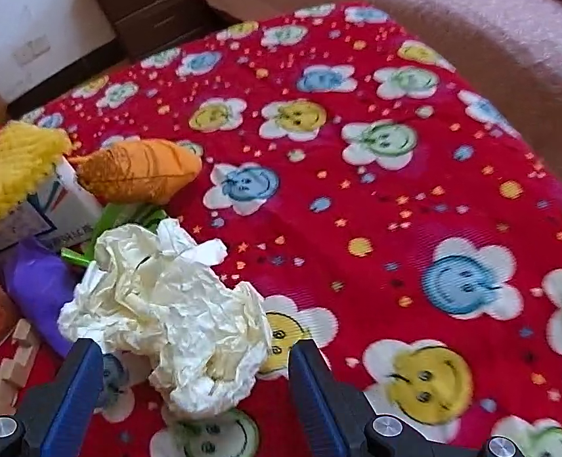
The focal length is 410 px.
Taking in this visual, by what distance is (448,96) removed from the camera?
0.675 feet

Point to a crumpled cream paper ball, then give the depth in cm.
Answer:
[172, 299], 11.9 cm

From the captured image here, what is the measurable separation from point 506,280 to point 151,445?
142mm

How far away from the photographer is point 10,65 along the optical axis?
4.980 feet

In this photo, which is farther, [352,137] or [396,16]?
[396,16]

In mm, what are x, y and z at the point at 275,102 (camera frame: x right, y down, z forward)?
(-2, -77, 241)

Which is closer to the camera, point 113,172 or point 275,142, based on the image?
point 113,172

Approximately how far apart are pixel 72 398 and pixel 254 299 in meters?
0.066

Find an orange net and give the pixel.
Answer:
(136, 171)

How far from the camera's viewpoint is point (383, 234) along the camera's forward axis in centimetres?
16.2

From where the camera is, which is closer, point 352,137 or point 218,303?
point 218,303

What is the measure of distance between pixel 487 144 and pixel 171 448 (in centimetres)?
18.9

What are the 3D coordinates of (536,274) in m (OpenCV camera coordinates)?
(0.098, 0.016, 0.131)

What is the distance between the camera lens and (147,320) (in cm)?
11.7

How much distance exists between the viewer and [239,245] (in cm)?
17.7

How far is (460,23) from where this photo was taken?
1.757ft

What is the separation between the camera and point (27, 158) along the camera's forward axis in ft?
0.516

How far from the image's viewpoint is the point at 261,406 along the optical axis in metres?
0.128

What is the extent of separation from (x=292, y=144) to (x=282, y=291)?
0.290 ft
